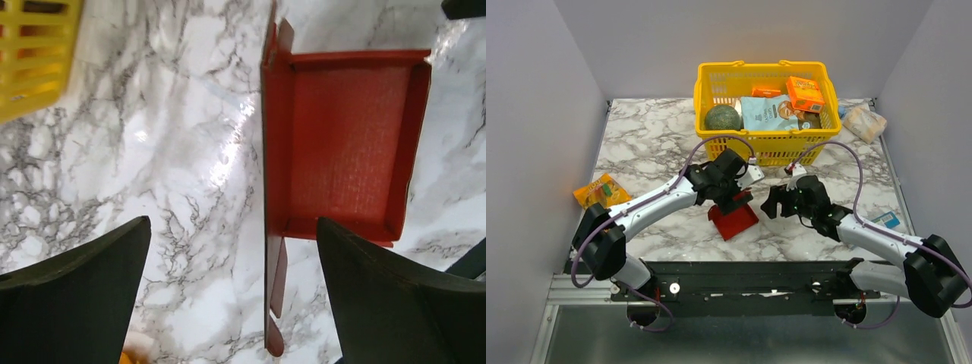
<question>Forward distance along the approach axis, fingertips to the shallow open tray at (345, 145)?
A. 8.2 cm B. 2.1 cm C. 4.2 cm</question>
<answer>A</answer>
<question>The gripper must shift which way to line up with the shallow open tray at (345, 145), left or right?
A. left B. right</question>
<answer>B</answer>
